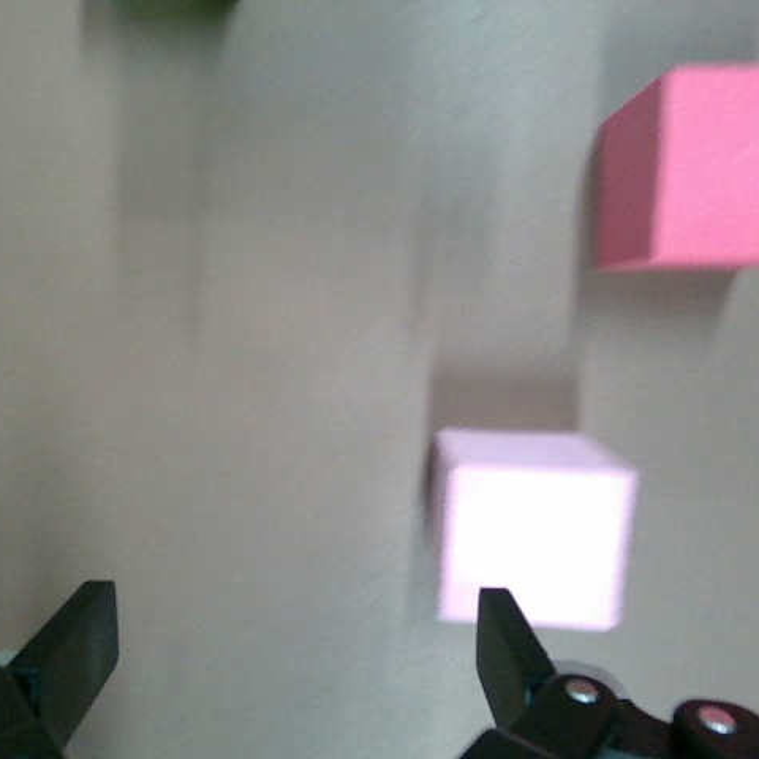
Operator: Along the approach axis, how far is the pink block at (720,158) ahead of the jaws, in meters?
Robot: Around 0.042 m forward.
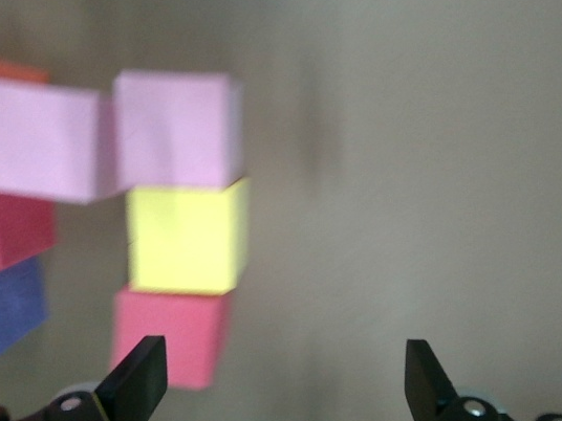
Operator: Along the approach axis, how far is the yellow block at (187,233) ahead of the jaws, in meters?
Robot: Around 0.076 m forward.
